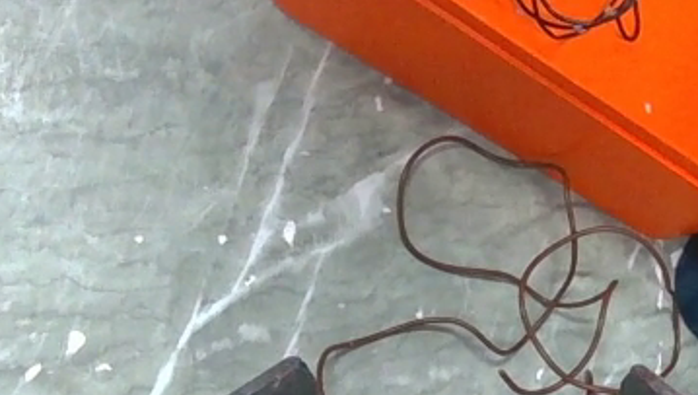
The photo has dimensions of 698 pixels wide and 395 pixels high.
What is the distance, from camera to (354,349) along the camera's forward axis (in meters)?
0.263

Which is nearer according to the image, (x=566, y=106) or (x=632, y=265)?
(x=566, y=106)

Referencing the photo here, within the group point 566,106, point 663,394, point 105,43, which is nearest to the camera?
point 663,394

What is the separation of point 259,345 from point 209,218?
40mm

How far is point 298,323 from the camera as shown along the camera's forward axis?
10.25 inches

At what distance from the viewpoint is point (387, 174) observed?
0.277m

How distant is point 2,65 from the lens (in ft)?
0.839

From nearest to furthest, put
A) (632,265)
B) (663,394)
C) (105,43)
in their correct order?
(663,394), (105,43), (632,265)

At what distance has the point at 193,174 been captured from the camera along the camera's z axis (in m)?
0.262

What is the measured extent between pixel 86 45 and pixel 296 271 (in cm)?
8.8

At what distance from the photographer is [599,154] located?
0.259 meters

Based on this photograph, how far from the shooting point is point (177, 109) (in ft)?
0.869

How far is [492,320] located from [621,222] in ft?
0.208

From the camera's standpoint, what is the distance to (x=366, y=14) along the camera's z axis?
25.4 cm

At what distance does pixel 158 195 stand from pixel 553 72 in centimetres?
11.9

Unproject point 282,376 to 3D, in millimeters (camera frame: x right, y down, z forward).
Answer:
(-10, 28, 133)

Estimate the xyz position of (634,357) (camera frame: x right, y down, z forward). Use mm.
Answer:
(102, 57, 287)

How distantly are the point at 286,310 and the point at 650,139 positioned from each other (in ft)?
0.396

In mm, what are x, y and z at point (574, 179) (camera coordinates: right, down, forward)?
(78, -6, 284)

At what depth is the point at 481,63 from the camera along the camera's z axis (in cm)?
24.8

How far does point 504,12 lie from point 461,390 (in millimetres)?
132

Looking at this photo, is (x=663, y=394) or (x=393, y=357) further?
(x=393, y=357)
